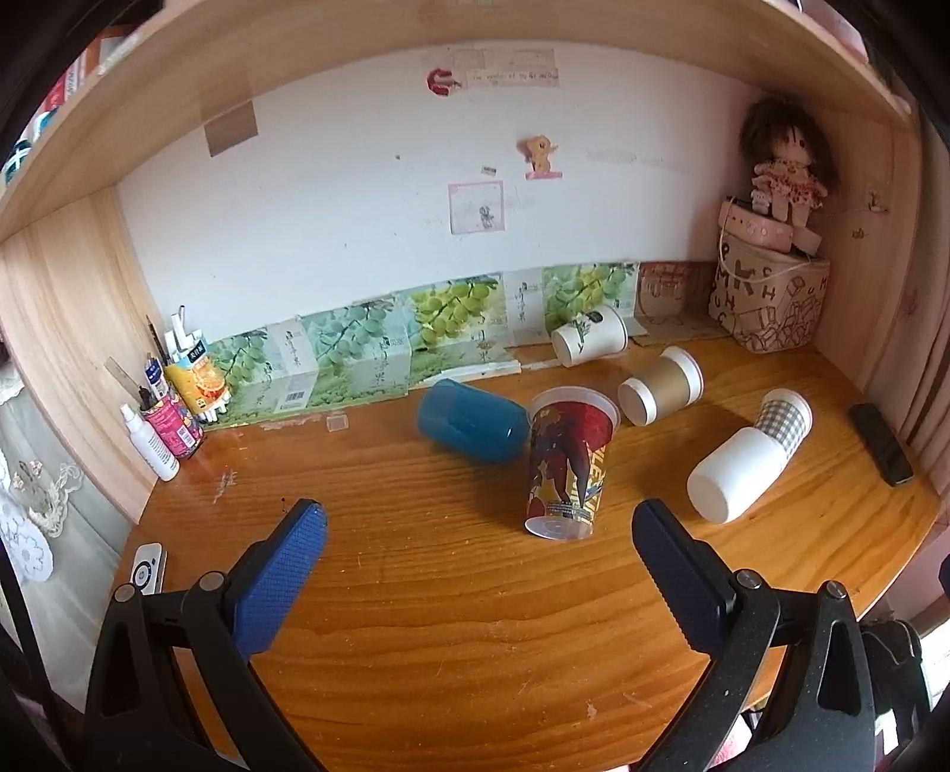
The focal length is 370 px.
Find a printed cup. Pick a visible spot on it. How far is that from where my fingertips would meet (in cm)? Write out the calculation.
Where the fingertips would meet: at (475, 492), depth ≈ 13.1 cm
Printed cup: at (575, 421), depth ≈ 29.3 cm
Ahead = object depth - fingertip depth = 29.3 - 13.1 = 16.2 cm
Right of the fingertips ≈ 8.2 cm
Down from the fingertips ≈ -1.4 cm
Distance = √(ahead² + right² + down²) = √(16.2² + 8.2² + (-1.4)²) = 18.2 cm
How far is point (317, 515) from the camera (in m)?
0.102
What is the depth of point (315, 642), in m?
0.232
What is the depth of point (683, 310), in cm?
55.2
